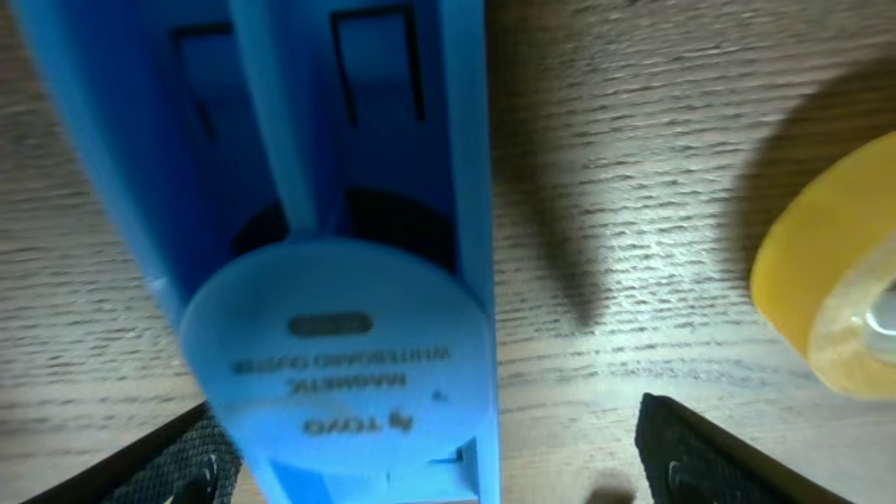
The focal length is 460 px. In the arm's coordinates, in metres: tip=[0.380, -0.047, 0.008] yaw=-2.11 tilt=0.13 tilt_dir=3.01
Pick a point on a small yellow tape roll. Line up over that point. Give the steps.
Small yellow tape roll: pixel (822, 280)
Where the gripper would land: (443, 417)
Error right in the picture ≈ 0.070 m
Error up in the picture ≈ 0.031 m
Picture right, in the arm's axes = (cos(yaw), sin(yaw)) = (cos(-2.11), sin(-2.11)) = (-0.513, -0.858)
Picture up, in the arm's axes = (-sin(yaw), cos(yaw)) = (0.858, -0.513)
Move = error right × picture right + error up × picture up = 0.070 × (-0.513, -0.858) + 0.031 × (0.858, -0.513) = (-0.009, -0.076) m
Target = tip + move = (0.380, -0.047) + (-0.009, -0.076) = (0.371, -0.123) m
Distance to move = √((-0.009)² + (-0.076)²) = 0.077 m
Already lined up (within 0.02 m)? 0.077 ≥ 0.02, so no
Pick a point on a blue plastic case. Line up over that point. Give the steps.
Blue plastic case: pixel (275, 119)
Where the gripper would land: (443, 417)
Error right in the picture ≈ -0.021 m
Error up in the picture ≈ 0.063 m
Picture right, in the arm's axes = (cos(yaw), sin(yaw)) = (cos(-2.11), sin(-2.11)) = (-0.513, -0.858)
Picture up, in the arm's axes = (-sin(yaw), cos(yaw)) = (0.858, -0.513)
Move = error right × picture right + error up × picture up = -0.021 × (-0.513, -0.858) + 0.063 × (0.858, -0.513) = (0.065, -0.014) m
Target = tip + move = (0.380, -0.047) + (0.065, -0.014) = (0.445, -0.061) m
Distance to move = √(0.065² + (-0.014)²) = 0.066 m
Already lined up (within 0.02 m)? 0.066 ≥ 0.02, so no
